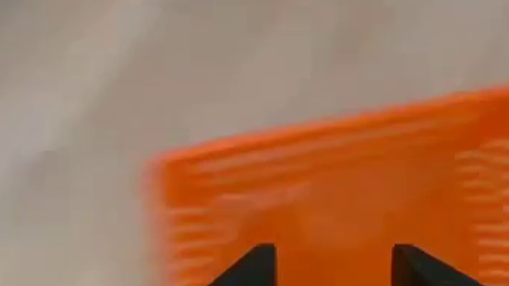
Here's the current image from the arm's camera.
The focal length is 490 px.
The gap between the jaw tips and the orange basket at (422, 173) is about 125 mm.
